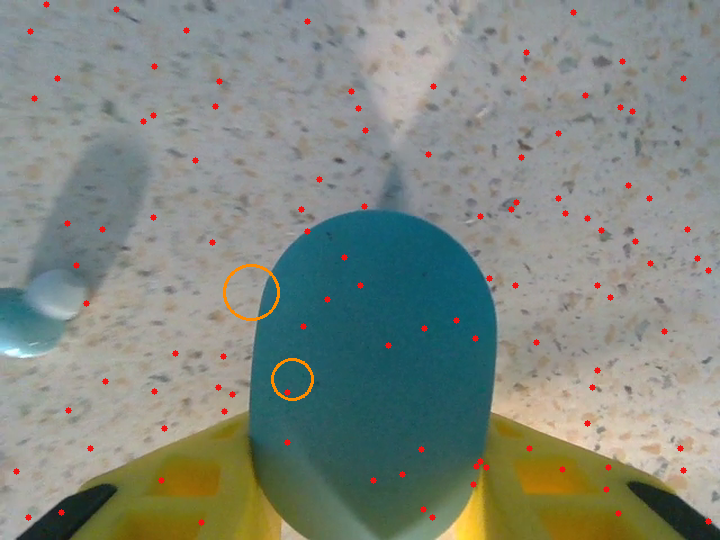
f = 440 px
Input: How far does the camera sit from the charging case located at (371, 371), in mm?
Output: 71 mm
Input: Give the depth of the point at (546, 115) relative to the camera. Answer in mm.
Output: 93 mm
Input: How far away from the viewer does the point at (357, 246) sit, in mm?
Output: 72 mm
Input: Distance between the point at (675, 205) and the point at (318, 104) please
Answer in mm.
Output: 79 mm
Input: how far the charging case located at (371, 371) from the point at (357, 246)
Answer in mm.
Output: 20 mm
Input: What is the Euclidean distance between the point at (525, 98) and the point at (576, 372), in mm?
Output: 60 mm
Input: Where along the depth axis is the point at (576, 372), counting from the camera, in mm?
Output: 95 mm
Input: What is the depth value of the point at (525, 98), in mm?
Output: 93 mm
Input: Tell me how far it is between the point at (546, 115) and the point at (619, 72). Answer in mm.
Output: 16 mm
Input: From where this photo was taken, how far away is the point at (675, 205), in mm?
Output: 90 mm
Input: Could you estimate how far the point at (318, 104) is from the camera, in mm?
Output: 100 mm
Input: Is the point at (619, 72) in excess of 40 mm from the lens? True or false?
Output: true
